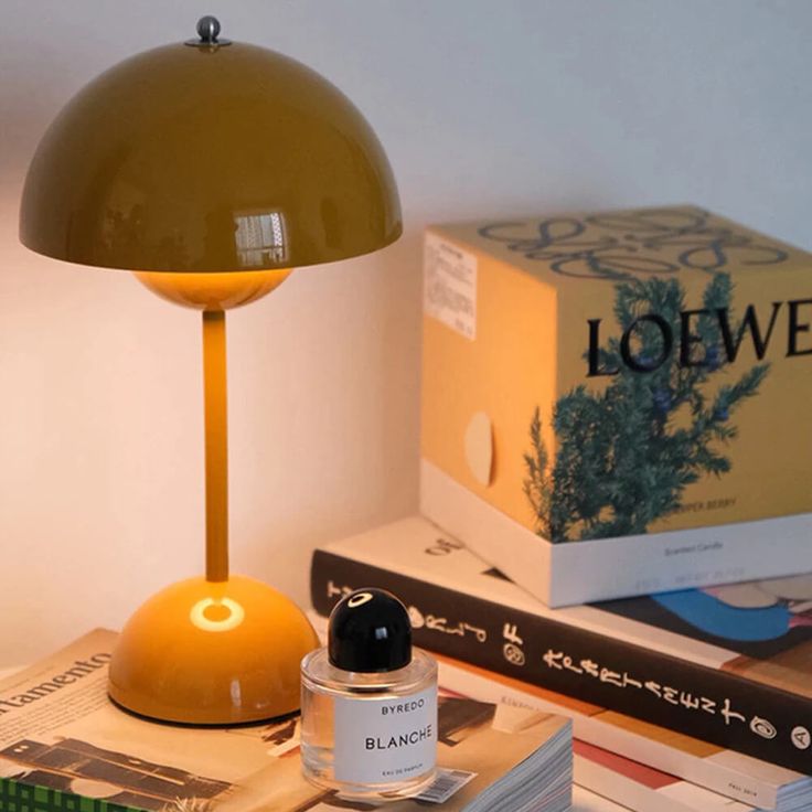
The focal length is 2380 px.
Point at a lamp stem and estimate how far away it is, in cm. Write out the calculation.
Pixel: (216, 445)
Edges: (214, 310), (218, 579)
Span in pixels = sqrt((218 - 214)**2 + (579 - 310)**2) = 269 px
True span ~ 13.8 cm
Distance = focal length * true span / span in pixels = 2380 * 13.8 / 269 = 122.1 cm
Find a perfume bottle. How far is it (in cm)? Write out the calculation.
Pixel: (370, 704)
Edges: (367, 589), (372, 799)
Span in pixels = sqrt((372 - 367)**2 + (799 - 589)**2) = 210 px
True span ~ 9.7 cm
Distance = focal length * true span / span in pixels = 2380 * 9.7 / 210 = 109.9 cm
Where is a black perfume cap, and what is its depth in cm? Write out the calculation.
Pixel: (370, 632)
Edges: (328, 637), (410, 628)
Span in pixels = sqrt((410 - 328)**2 + (637 - 628)**2) = 82 px
True span ~ 3.8 cm
Distance = focal length * true span / span in pixels = 2380 * 3.8 / 82 = 110.3 cm
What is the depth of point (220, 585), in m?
1.232
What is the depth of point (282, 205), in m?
1.089
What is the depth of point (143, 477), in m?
1.387
